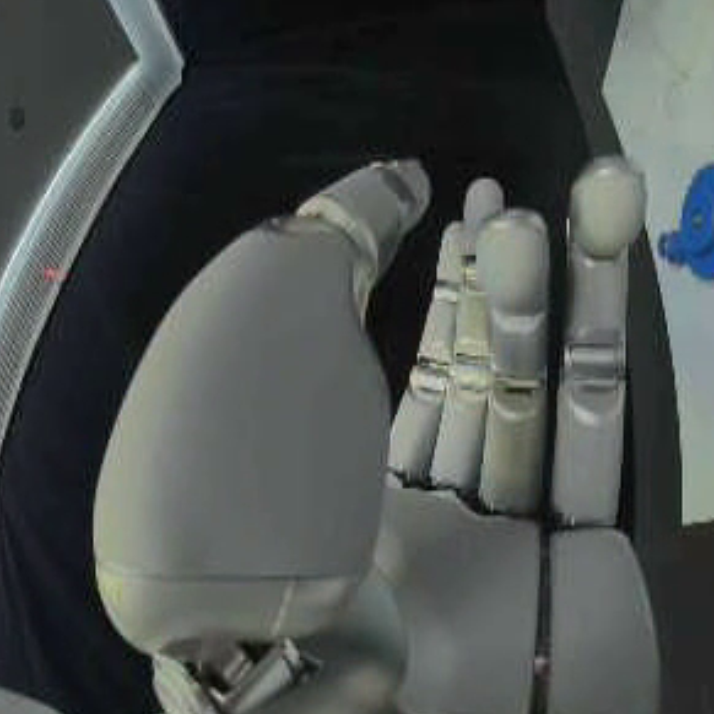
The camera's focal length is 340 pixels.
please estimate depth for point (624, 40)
21.3cm
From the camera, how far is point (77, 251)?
108.6cm
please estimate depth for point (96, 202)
111.6cm
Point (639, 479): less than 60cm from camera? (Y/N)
Y
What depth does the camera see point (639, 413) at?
24.9cm
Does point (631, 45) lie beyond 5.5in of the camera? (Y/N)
Y
